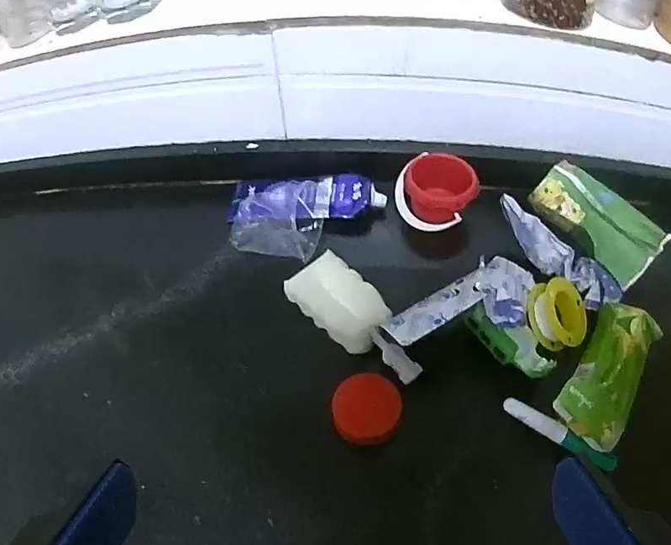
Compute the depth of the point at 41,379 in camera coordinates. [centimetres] 39.4 cm
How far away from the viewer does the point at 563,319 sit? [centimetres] 38.6 cm
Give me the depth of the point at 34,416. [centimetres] 37.4 cm
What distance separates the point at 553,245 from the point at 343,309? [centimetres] 18.9 cm
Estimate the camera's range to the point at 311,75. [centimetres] 43.6 cm
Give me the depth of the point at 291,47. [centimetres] 41.3 cm
